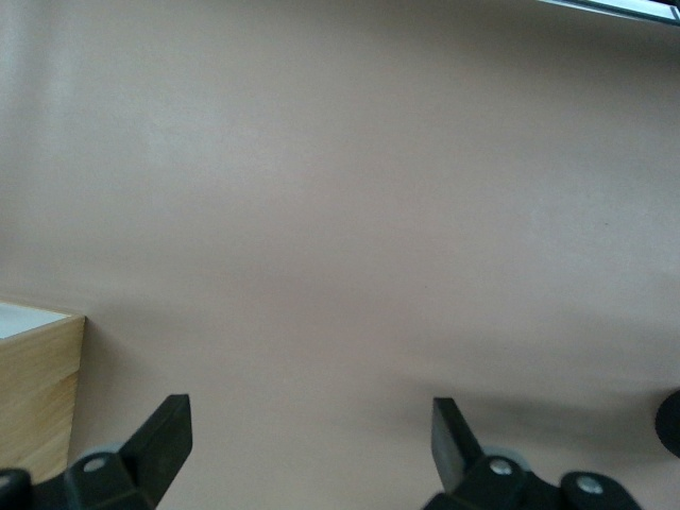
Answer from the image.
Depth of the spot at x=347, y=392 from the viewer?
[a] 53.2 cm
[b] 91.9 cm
[a] 53.2 cm
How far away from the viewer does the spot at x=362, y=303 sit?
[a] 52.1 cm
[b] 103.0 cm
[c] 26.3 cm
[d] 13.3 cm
[a] 52.1 cm
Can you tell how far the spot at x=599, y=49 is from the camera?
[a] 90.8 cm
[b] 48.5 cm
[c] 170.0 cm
[b] 48.5 cm
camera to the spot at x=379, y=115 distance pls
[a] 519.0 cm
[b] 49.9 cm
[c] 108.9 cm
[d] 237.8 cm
[b] 49.9 cm
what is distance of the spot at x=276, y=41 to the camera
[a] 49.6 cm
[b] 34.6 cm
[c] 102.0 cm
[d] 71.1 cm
[a] 49.6 cm
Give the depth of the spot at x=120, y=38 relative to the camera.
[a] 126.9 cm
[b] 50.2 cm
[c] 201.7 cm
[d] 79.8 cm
[b] 50.2 cm
